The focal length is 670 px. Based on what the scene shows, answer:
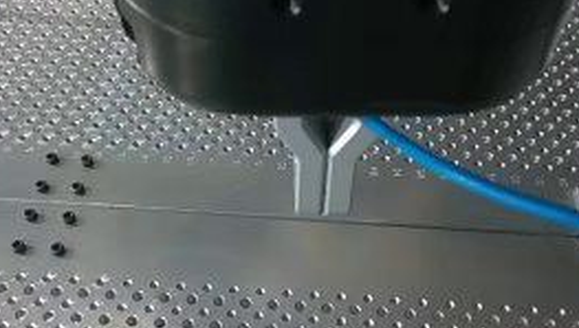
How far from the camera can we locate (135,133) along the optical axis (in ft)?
1.954

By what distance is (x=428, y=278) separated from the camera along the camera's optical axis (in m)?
0.510

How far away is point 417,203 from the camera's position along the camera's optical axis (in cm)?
55.6

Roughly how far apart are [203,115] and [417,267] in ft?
0.781

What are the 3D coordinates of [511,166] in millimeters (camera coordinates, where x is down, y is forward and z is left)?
(2, 587, -193)

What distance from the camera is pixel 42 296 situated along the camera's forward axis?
487mm

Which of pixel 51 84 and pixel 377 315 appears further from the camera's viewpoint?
pixel 51 84

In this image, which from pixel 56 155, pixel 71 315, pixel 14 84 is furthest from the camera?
pixel 14 84

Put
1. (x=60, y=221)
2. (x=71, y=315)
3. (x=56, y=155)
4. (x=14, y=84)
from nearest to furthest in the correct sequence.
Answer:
1. (x=71, y=315)
2. (x=60, y=221)
3. (x=56, y=155)
4. (x=14, y=84)

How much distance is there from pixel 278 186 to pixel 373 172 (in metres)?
0.083

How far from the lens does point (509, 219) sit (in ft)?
1.803

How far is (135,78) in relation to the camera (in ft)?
2.113

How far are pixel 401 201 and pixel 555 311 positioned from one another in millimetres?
142

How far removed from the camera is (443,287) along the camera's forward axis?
19.91 inches

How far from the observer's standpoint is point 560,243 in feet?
1.758

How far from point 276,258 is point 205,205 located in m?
0.076

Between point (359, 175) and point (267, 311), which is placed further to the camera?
point (359, 175)

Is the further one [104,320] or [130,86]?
[130,86]

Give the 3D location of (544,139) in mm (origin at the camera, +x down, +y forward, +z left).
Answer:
(-22, 608, -229)

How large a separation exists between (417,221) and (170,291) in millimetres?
204

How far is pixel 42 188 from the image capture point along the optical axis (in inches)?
21.60

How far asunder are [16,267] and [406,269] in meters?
0.296

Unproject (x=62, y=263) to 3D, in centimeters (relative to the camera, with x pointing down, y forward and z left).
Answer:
(7.5, 50.6, 17.3)
